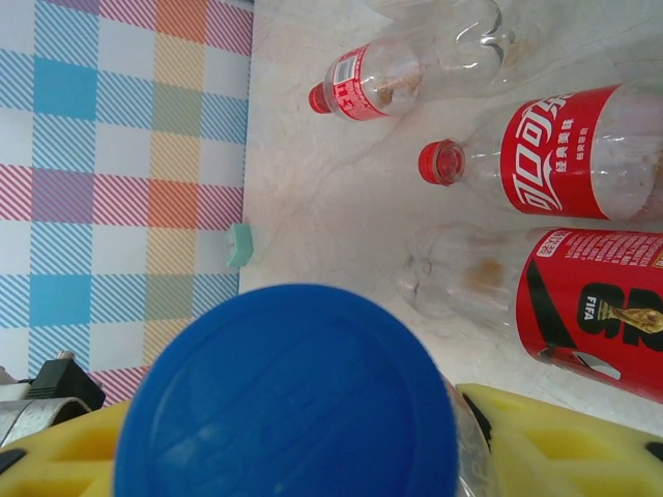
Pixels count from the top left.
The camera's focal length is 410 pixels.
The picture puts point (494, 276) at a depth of 21.6 cm.
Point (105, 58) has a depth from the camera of 68.1 cm.
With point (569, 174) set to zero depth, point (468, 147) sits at 8.7 cm.
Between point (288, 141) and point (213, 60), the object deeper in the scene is point (213, 60).
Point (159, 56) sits 72.3 cm from the camera.
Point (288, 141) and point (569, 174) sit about 46.0 cm from each other.
